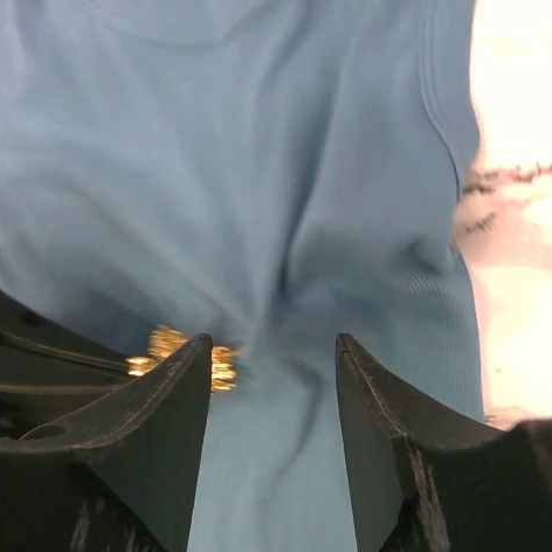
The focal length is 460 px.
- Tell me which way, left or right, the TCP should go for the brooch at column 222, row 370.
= left
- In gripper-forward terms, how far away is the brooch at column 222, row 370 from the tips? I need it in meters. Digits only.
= 0.023
